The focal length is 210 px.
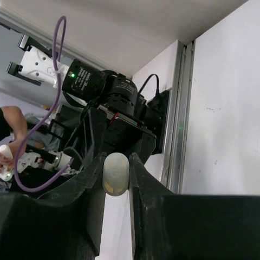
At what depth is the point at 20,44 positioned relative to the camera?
42.9cm

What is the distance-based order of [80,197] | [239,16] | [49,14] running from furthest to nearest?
[49,14] → [239,16] → [80,197]

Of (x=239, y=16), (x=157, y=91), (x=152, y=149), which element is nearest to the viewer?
(x=152, y=149)

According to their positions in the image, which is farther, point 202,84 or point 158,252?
point 202,84

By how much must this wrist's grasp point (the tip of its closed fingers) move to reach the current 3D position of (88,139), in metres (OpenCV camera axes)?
(-0.040, -0.007, 0.099)

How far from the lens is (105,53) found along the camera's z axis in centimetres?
82.5

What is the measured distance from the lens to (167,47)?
0.74 metres

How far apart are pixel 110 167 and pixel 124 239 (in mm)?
499

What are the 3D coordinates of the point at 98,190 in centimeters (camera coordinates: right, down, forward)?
(-1.5, 2.9, 10.1)

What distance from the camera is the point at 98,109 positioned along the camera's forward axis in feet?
0.82

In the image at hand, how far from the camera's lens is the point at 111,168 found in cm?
11.8

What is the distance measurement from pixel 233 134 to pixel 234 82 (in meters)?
0.12

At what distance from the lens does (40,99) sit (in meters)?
2.34

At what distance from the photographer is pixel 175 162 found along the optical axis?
0.50 m

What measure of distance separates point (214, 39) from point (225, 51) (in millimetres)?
74

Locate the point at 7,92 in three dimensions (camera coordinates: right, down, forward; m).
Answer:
(-1.353, -0.417, 2.311)

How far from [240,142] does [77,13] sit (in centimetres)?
61.9

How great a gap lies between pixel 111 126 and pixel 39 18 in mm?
666

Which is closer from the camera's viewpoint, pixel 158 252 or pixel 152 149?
pixel 158 252

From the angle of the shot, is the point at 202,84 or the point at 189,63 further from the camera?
the point at 189,63

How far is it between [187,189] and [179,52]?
0.45 m

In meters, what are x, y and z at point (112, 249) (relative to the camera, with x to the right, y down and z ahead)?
(-0.048, 0.327, 0.577)

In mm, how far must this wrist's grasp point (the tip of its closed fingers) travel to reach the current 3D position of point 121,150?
144

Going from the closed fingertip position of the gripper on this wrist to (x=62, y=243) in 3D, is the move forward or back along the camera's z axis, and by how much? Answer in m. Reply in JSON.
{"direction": "back", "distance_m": 0.092}

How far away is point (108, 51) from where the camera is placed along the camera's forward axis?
2.656ft

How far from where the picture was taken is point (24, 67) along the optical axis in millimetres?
431

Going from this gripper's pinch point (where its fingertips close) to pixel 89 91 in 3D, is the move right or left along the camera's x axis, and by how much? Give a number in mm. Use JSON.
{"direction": "left", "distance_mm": 54}
